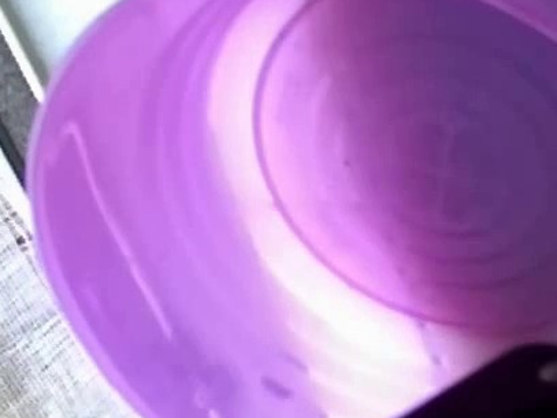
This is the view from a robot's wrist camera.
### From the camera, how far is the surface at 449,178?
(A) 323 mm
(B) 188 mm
B

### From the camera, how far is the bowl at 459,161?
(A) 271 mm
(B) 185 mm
B

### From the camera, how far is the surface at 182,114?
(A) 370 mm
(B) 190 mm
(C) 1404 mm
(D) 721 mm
B

